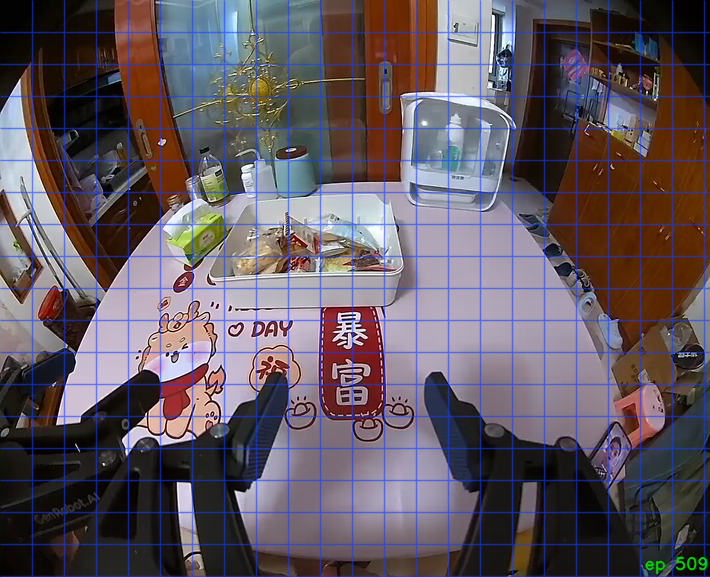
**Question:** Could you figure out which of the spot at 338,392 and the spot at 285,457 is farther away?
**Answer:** the spot at 338,392

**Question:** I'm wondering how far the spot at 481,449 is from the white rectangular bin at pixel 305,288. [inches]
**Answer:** 14 inches

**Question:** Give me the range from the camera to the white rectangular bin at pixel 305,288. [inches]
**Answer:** 16 inches

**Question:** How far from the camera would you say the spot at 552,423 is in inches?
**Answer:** 12 inches

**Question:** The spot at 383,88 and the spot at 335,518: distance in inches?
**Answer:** 36 inches

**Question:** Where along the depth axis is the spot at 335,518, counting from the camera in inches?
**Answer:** 10 inches

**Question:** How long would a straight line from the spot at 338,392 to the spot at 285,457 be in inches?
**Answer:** 5 inches

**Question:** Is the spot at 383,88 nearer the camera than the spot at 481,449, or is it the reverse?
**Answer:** the spot at 481,449

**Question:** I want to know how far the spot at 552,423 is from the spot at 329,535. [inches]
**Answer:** 14 inches

